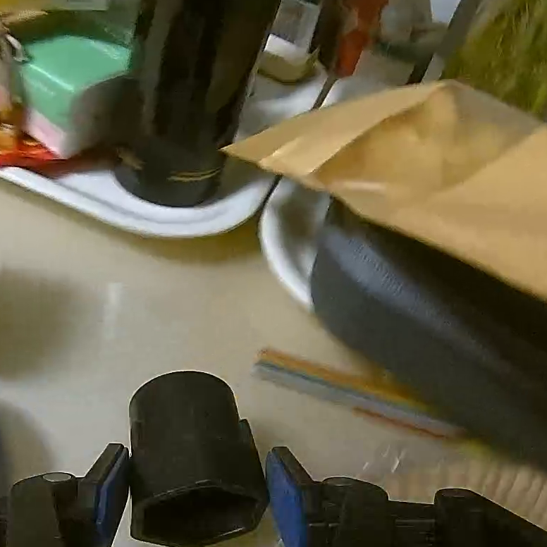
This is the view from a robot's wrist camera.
Based on the photo, the length of the short black cylinder at x=195, y=464 is estimated at 1.7in.
The width of the short black cylinder at x=195, y=464 is 1.2in.
